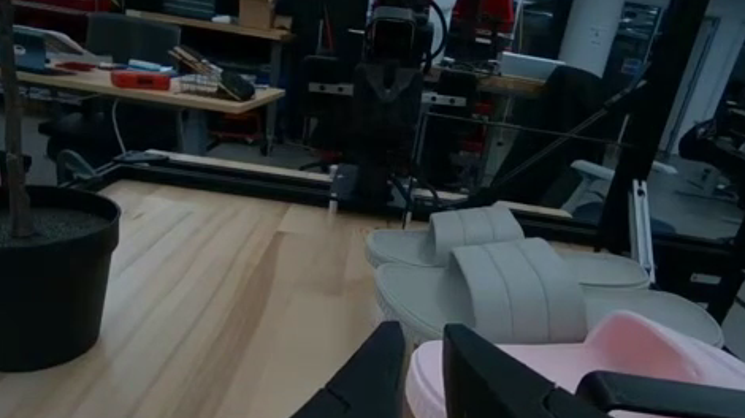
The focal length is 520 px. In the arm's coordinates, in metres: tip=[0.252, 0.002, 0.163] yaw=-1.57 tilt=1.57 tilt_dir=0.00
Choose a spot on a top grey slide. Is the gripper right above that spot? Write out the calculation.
Top grey slide: at (506, 290)
Spot straight below the gripper: below the image
Offset right in the image ~ 0.087 m
Offset up in the image ~ 0.223 m
Image right, in the arm's axes = (cos(yaw), sin(yaw)) = (cos(-1.57), sin(-1.57)) = (0.001, -1.000)
Image up, in the arm's axes = (-sin(yaw), cos(yaw)) = (1.000, 0.001)
Move = offset right * image right + offset up * image up = 0.087 * (0.001, -1.000) + 0.223 * (1.000, 0.001) = (0.223, -0.087) m
Goal = tip + move = (0.252, 0.002) + (0.223, -0.087) = (0.475, -0.085) m
Distance to move = sqrt(0.223**2 + (-0.087)**2) = 0.239 m
Lined up (within 0.02 m)? 0.239 >= 0.02, so no
